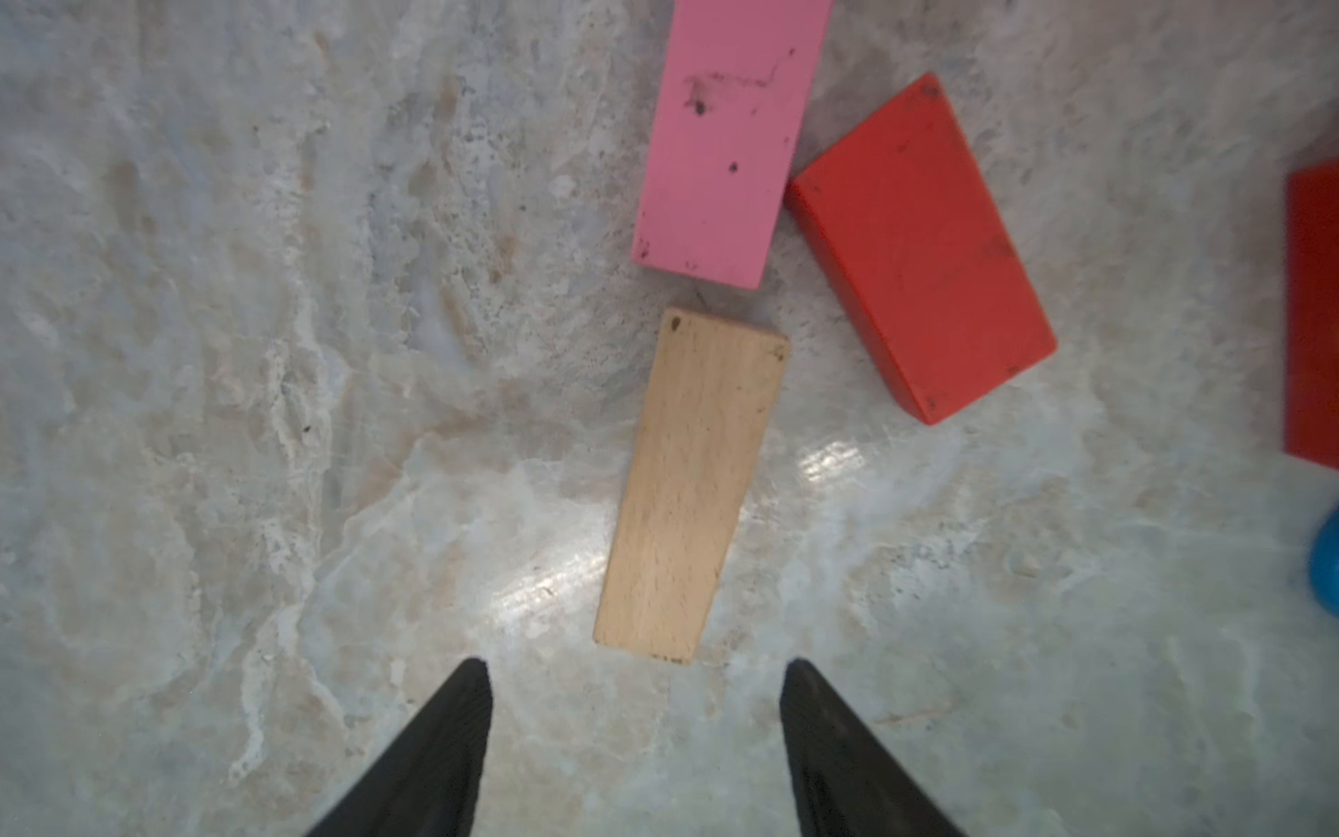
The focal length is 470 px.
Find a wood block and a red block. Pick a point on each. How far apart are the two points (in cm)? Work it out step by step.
Wood block: at (691, 485), depth ≈ 12.0 cm
Red block: at (920, 245), depth ≈ 9.9 cm
Difference across the image ≈ 6.8 cm
Depth difference = 12.0 − 9.9 = 2.1 cm
Distance = √(difference across the image² + depth difference²) = √(6.8² + 2.1²) = 7.1 cm
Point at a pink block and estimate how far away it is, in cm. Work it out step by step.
Location: (728, 138)
Edge pixels: (656, 113), (796, 146)
Apparent size = √((796 − 656)² + (146 − 113)²) = 144 px
Real size ≈ 2.9 cm
Distance = focal length × real size / apparent size = 470 × 2.9 / 144 = 9.5 cm
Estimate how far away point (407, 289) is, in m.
0.126
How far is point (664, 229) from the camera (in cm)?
10.2
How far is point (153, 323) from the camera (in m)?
0.135
